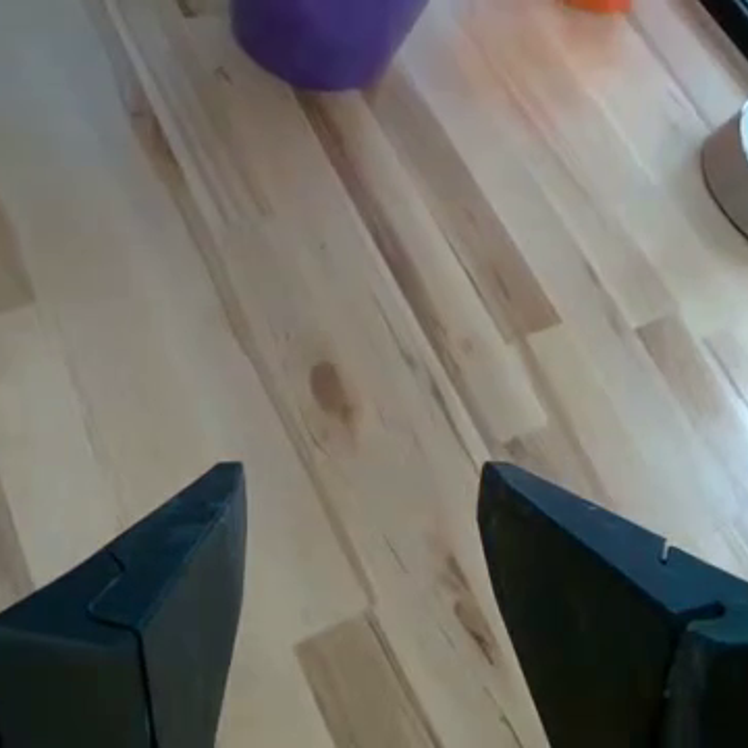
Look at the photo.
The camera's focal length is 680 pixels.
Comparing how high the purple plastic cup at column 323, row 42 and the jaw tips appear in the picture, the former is higher.
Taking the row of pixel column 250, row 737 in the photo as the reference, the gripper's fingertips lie above it.
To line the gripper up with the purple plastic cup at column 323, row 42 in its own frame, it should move 0.005 meters to the left and 0.099 meters up.
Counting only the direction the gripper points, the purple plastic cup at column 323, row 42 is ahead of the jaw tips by 0.335 meters.
